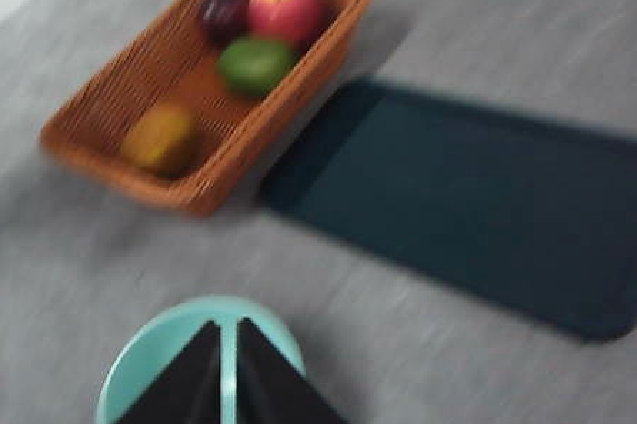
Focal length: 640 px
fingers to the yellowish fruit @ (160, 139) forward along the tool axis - 39.3 cm
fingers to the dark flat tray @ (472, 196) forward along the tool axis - 31.5 cm
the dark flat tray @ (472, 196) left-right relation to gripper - right
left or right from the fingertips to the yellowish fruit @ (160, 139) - left
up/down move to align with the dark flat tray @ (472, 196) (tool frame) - down: 9.8 cm
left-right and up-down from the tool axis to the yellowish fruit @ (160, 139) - left: 5.3 cm, down: 8.0 cm
